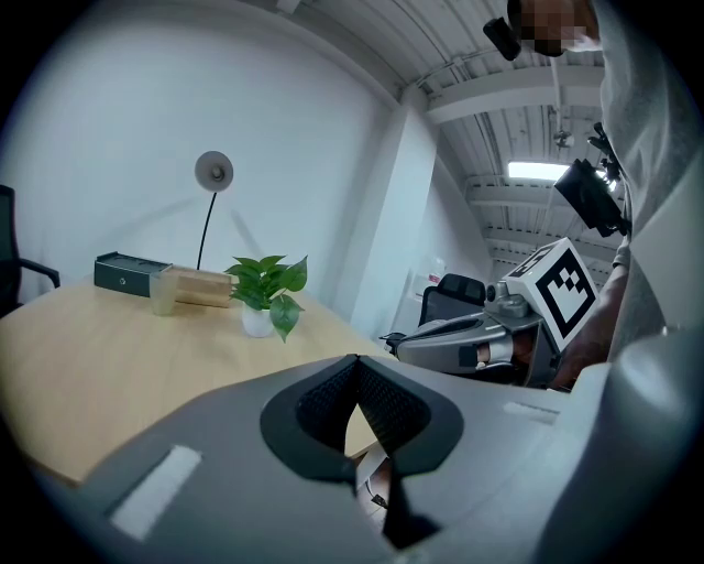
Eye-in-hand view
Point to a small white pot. [255, 322]
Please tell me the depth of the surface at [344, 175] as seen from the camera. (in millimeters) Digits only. 1106
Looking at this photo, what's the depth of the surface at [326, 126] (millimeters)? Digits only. 906
